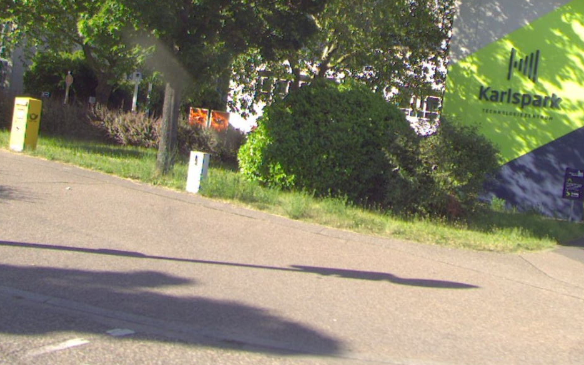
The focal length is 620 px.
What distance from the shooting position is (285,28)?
12.7 meters

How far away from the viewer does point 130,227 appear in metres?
8.03

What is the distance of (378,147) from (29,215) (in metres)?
8.85

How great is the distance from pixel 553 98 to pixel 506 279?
14031mm

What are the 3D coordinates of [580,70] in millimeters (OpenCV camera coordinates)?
(9574, -3583, 20219)

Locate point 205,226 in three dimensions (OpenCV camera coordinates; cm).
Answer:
(-123, 60, 886)

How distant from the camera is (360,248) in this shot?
9.01 m

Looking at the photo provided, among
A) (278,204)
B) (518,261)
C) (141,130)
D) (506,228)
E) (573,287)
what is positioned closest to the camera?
(573,287)

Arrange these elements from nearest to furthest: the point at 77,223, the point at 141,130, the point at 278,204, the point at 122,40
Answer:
the point at 77,223
the point at 278,204
the point at 122,40
the point at 141,130

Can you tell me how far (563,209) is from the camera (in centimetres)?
2054

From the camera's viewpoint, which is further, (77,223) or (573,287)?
(573,287)

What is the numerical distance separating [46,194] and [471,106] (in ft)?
51.6

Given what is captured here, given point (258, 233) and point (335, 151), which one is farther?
point (335, 151)

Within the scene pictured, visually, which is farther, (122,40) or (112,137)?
(112,137)

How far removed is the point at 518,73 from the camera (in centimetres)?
2079

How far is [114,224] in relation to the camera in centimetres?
809

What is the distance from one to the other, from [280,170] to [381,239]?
16.4ft

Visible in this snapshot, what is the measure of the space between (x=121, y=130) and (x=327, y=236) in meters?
18.3

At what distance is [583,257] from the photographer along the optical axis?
11712 mm

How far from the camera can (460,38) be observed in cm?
2144

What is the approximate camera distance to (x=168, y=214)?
9.28 metres

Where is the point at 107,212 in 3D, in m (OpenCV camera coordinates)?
(-2.62, 0.40, 8.81)

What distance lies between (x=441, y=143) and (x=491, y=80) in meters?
9.32
